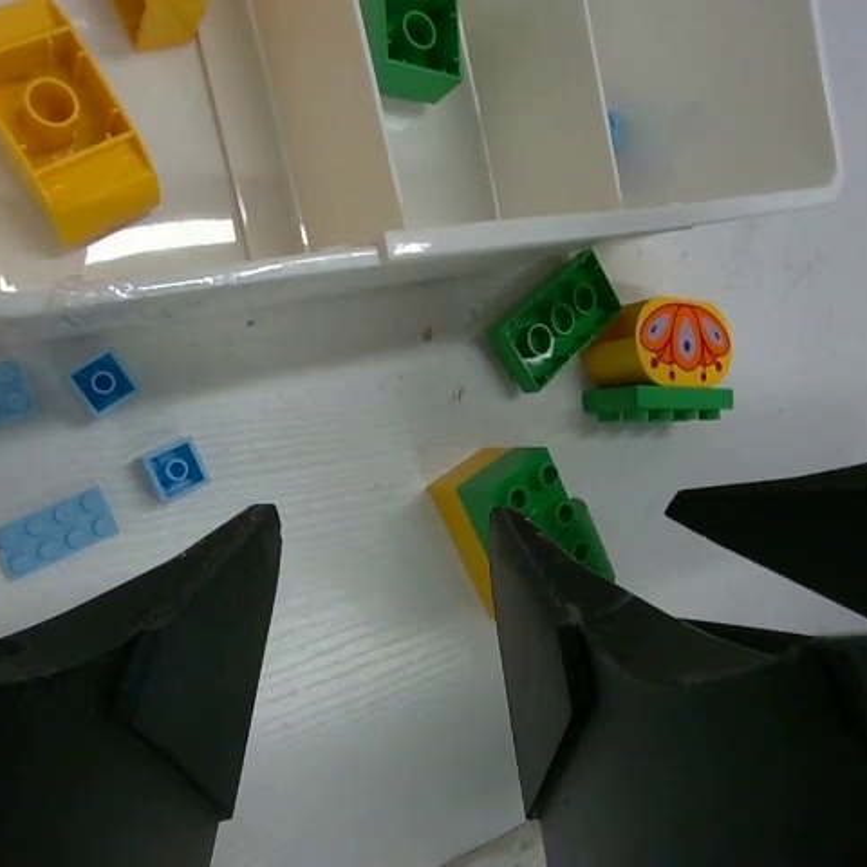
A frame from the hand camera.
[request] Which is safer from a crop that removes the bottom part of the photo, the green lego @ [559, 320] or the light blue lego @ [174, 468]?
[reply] the green lego
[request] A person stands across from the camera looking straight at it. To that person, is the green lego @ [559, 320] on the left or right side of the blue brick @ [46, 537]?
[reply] left
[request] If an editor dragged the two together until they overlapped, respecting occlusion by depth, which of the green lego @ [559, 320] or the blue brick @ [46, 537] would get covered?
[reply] the green lego
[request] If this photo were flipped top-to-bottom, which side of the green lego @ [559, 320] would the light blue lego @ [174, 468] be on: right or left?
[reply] left
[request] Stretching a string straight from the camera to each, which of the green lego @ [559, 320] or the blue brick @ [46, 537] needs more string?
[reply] the green lego
